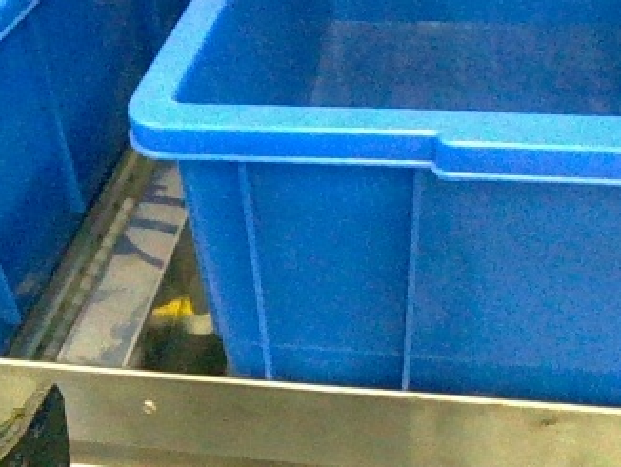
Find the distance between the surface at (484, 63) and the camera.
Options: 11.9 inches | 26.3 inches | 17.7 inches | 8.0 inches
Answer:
26.3 inches
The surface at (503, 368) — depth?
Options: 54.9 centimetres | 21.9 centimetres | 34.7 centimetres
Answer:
34.7 centimetres
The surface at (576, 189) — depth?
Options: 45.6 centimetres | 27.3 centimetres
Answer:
27.3 centimetres
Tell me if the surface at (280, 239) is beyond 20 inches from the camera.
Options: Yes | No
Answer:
No
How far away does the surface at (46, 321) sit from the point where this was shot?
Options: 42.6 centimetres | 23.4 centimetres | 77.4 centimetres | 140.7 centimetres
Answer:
42.6 centimetres
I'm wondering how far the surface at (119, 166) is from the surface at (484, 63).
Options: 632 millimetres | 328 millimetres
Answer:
328 millimetres
